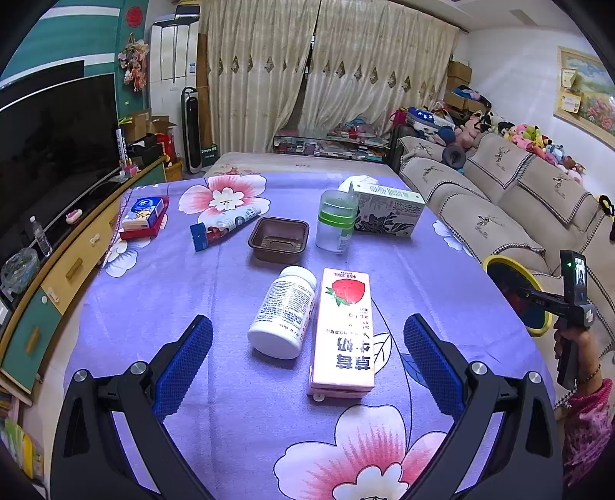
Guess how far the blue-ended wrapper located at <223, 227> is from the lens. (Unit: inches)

12.2 inches

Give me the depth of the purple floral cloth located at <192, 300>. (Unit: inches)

9.4 inches

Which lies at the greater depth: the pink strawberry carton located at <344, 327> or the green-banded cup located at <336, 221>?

the green-banded cup

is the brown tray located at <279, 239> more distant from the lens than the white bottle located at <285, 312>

yes

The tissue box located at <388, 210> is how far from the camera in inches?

13.2 inches

